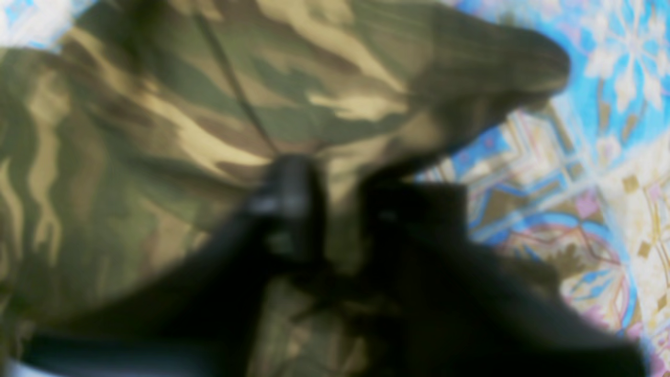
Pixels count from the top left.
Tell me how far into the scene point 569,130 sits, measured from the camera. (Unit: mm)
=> Approximately 128 mm
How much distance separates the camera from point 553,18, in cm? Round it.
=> Approximately 12 cm
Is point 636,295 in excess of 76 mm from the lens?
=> Yes
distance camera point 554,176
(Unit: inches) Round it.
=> Approximately 5 in
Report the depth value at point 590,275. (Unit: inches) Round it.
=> Approximately 5 in
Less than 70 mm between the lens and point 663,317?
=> No
